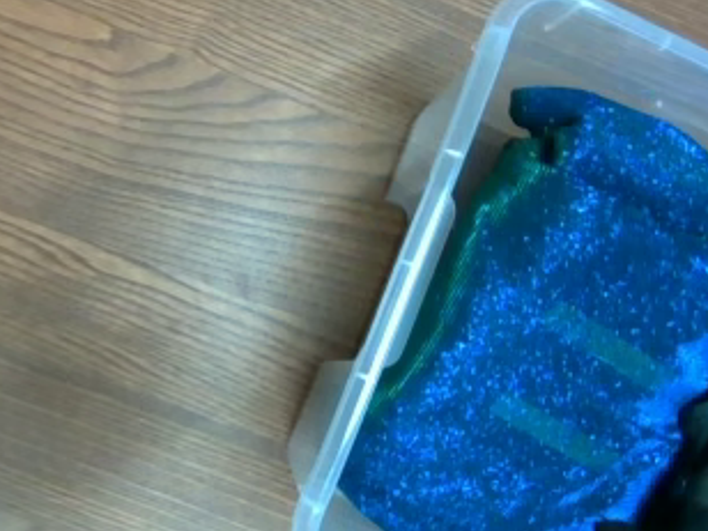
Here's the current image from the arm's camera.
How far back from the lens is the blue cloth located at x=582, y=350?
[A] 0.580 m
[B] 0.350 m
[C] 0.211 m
B
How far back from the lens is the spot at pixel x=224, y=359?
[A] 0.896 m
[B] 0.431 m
B
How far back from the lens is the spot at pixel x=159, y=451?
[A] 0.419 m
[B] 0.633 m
A
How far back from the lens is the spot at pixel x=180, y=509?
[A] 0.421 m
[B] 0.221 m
A
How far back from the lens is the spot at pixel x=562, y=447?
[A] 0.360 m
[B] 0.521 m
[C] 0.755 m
A
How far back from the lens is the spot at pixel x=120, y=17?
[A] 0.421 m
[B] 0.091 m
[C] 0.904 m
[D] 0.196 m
A
